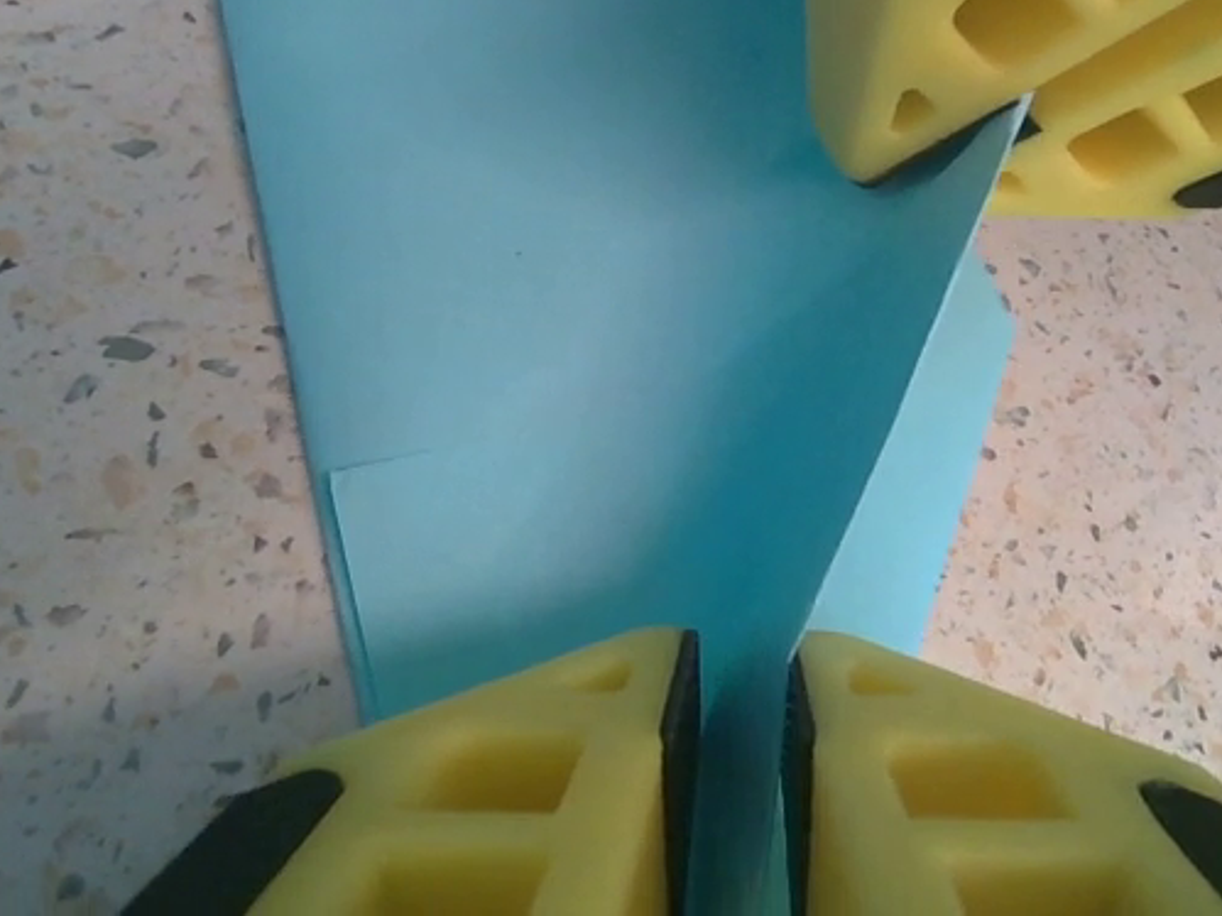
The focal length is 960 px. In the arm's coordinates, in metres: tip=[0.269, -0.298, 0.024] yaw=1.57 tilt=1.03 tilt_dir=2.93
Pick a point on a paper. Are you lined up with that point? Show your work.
Paper: pixel (559, 231)
Spot straight below the gripper: (740, 677)
Gap right in the picture ≈ -0.021 m
Gap up in the picture ≈ 0.056 m
Picture right, in the arm's axes = (cos(yaw), sin(yaw)) = (cos(1.57), sin(1.57)) = (0.001, 1.000)
Picture up, in the arm's axes = (-sin(yaw), cos(yaw)) = (-1.000, 0.001)
Move = gap right × picture right + gap up × picture up = -0.021 × (0.001, 1.000) + 0.056 × (-1.000, 0.001) = (-0.056, -0.021) m
New position = tip + move = (0.269, -0.298) + (-0.056, -0.021) = (0.213, -0.319) m
Length of the move = √((-0.056)² + (-0.021)²) = 0.060 m
Lined up (within 0.02 m)? 0.060 ≥ 0.02, so no
